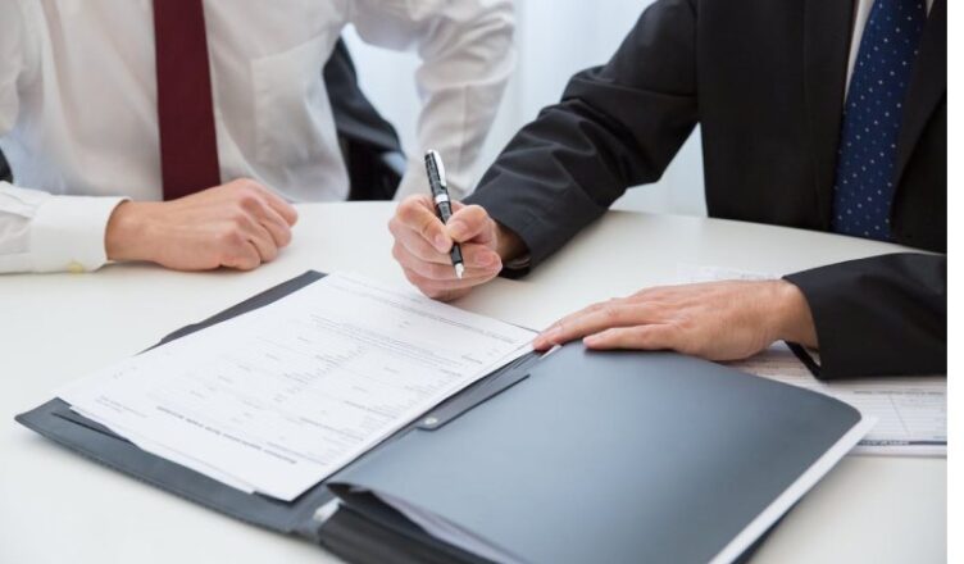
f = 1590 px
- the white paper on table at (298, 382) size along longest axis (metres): 0.35
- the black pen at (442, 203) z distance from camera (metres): 1.36
